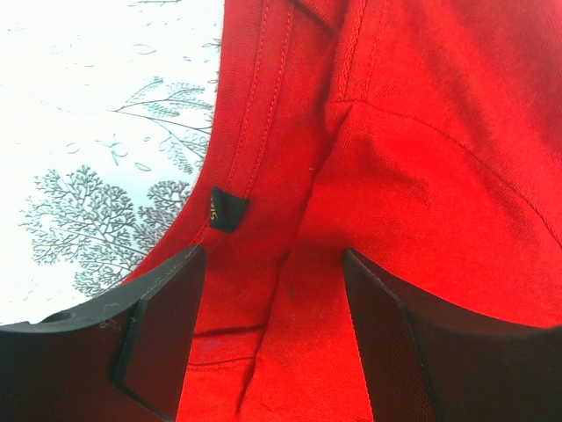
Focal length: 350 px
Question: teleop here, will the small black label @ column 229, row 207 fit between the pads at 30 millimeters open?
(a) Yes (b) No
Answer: a

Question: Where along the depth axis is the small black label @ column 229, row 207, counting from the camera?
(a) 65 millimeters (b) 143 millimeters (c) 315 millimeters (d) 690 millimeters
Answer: b

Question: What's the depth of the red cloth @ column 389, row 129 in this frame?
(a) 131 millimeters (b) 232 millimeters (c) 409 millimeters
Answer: a

